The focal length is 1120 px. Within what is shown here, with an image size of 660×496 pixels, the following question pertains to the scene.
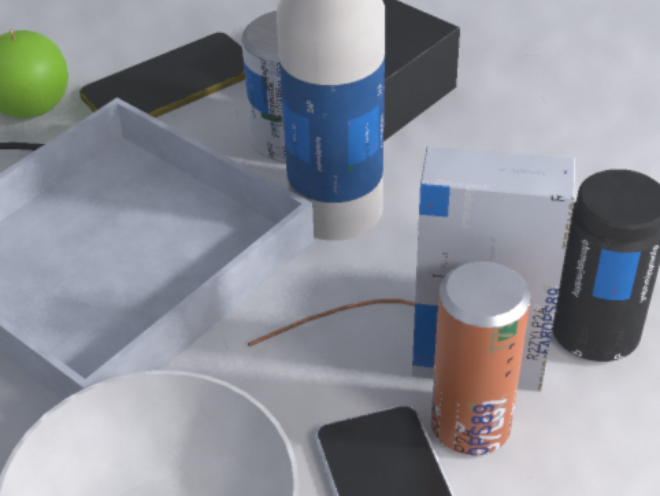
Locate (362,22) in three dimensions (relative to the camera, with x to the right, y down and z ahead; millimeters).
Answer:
(22, -152, 758)

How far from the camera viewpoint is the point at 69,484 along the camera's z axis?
2.316ft

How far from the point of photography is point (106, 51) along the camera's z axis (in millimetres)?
1085

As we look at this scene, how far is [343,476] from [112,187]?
350mm

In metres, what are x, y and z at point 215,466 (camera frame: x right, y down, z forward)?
(-0.074, 0.142, 0.721)

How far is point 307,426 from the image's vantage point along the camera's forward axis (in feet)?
2.48

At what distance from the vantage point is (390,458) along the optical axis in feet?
2.38

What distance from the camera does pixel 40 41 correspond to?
97.6cm

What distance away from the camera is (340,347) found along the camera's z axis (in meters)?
0.81

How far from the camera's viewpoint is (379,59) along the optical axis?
0.79 meters

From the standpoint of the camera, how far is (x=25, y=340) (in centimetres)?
76.2

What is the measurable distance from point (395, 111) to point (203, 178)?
0.17 metres

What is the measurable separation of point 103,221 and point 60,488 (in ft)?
0.88

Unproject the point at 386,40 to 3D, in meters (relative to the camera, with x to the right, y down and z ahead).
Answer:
(0.049, -0.179, 0.969)

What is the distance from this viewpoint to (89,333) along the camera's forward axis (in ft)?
2.68
